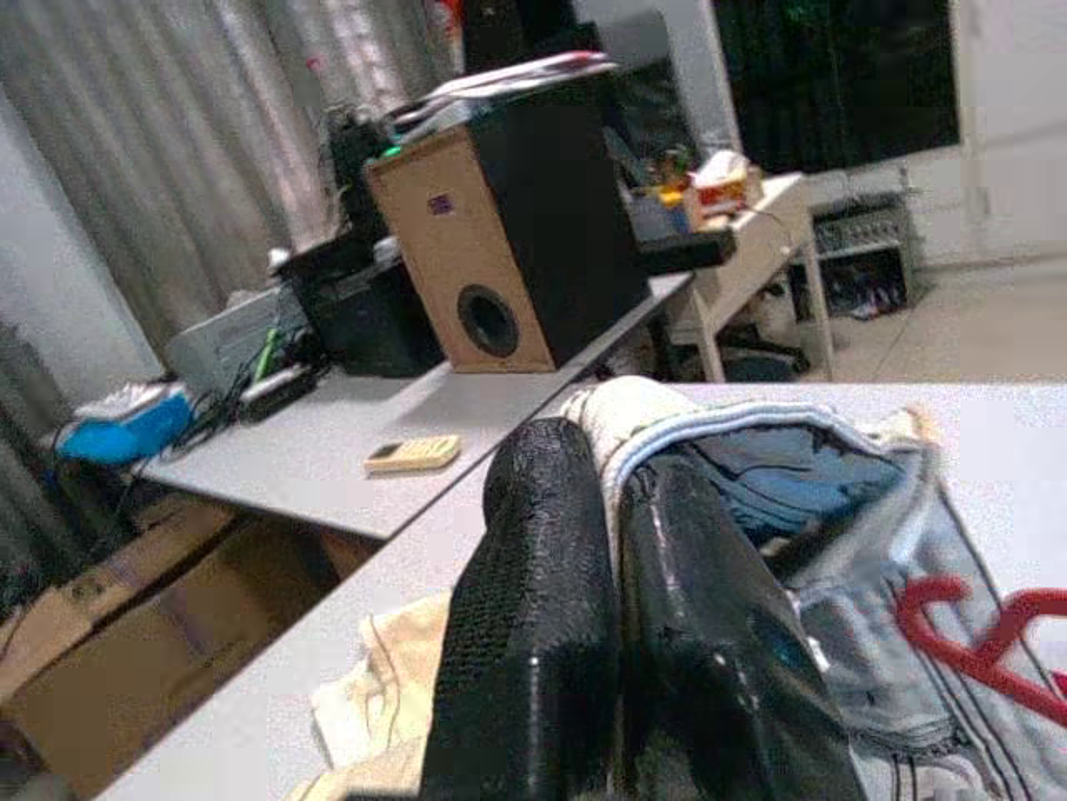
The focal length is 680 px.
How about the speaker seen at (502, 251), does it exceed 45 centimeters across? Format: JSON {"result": false}
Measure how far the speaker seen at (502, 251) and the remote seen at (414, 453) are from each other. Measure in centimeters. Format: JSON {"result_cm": 27.0}
